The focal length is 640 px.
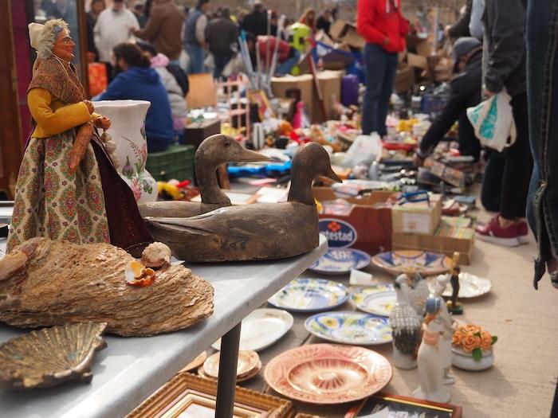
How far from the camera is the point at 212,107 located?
647 cm

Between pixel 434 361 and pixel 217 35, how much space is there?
7.62 metres

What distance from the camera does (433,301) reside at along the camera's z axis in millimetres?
2080

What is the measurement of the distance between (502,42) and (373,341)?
184cm

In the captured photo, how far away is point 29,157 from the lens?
44.5 inches

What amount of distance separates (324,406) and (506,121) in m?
2.00

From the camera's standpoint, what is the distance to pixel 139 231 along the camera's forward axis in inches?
47.6

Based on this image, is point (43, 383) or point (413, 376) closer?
point (43, 383)

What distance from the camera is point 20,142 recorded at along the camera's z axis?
302cm

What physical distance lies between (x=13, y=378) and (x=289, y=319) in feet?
6.47

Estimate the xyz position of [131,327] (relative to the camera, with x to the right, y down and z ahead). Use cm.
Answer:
(-22, 18, 95)

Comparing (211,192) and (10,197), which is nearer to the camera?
(211,192)

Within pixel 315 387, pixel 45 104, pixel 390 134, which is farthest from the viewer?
pixel 390 134

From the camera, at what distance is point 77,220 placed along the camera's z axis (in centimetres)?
114

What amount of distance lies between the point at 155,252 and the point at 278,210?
1.19 feet

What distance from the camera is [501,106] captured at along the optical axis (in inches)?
135

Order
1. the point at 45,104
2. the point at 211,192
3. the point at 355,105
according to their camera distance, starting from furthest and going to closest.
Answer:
1. the point at 355,105
2. the point at 211,192
3. the point at 45,104

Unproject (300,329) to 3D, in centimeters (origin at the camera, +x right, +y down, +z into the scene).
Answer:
(9, 52, 274)

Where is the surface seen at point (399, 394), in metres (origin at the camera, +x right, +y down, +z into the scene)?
(0.42, 0.65, 2.23)

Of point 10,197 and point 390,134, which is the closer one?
point 10,197

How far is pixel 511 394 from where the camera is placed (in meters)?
2.23

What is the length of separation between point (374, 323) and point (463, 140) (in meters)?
3.28

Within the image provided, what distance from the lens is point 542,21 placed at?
1012 mm
